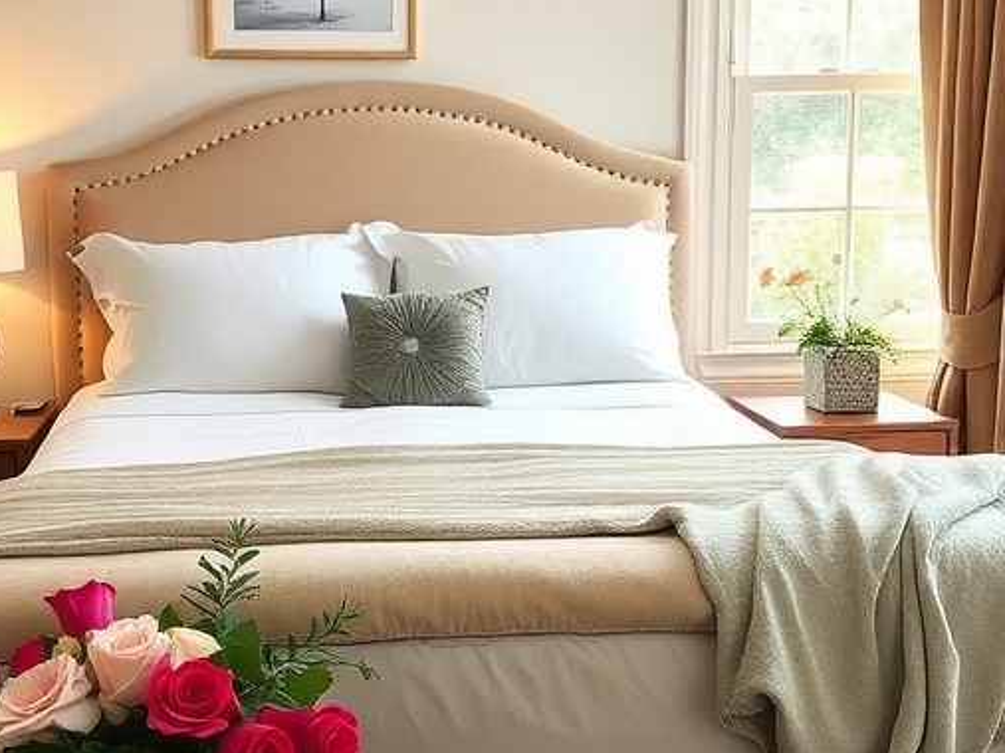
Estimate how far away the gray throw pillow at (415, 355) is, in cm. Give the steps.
Endpoints: (347, 348), (484, 348)
Real span ~ 30.5 cm
Span in pixels = 484 - 347 = 137 px
Focal length ~ 1760 px
Distance from the camera = focal length * real span / span in pixels = 1760 * 30.5 / 137 = 391.8 cm
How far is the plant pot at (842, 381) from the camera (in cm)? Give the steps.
Endpoints: (803, 381), (880, 381)
Real span ~ 18.8 cm
Span in pixels = 880 - 803 = 77 px
Distance from the camera = focal length * real span / span in pixels = 1760 * 18.8 / 77 = 429.7 cm
